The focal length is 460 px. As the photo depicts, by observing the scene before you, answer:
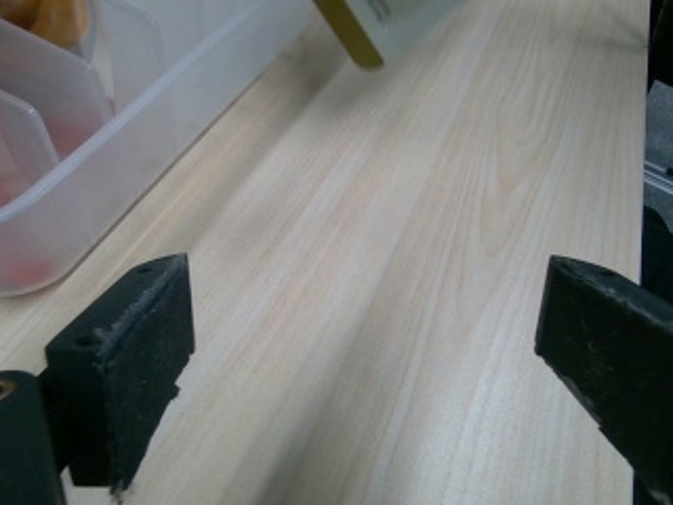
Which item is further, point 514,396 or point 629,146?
point 629,146

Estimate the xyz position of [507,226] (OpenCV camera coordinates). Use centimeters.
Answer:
(7.8, -1.2, 21.1)

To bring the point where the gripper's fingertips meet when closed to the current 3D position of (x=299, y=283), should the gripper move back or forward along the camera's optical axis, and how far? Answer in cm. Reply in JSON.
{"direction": "forward", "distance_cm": 6.2}

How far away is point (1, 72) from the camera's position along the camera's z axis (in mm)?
141

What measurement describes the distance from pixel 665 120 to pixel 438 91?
1.757 metres

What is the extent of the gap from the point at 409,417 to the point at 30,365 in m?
0.124

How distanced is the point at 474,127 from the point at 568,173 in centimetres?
5.4

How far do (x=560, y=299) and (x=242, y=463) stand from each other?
0.340 ft

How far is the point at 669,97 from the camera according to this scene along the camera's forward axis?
1.678 metres

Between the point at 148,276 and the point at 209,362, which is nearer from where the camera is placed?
the point at 148,276

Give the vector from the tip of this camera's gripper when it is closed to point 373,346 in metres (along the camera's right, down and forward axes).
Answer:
(0.006, 0.027, 0.053)

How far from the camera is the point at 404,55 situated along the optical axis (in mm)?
269

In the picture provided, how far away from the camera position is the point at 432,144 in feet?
0.760

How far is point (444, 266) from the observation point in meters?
0.192

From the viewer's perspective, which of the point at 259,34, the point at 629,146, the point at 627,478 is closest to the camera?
the point at 627,478

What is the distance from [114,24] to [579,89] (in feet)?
0.856

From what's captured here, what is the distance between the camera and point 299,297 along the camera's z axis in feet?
0.565

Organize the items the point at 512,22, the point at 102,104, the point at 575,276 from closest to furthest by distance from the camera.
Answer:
the point at 575,276 < the point at 102,104 < the point at 512,22

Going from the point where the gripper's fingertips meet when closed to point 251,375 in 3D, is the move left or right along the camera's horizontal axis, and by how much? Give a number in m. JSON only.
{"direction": "left", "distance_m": 0.036}

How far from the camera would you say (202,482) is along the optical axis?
5.27 inches

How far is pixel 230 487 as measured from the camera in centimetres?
13.5

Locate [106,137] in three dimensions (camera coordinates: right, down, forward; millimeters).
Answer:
(-68, -34, 132)

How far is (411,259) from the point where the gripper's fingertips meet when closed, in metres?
0.081

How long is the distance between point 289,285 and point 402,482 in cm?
7.8

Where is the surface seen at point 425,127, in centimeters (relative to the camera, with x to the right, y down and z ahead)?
(4.6, -6.5, 23.7)

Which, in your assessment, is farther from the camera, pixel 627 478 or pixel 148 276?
pixel 627 478

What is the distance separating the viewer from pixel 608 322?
0.077m
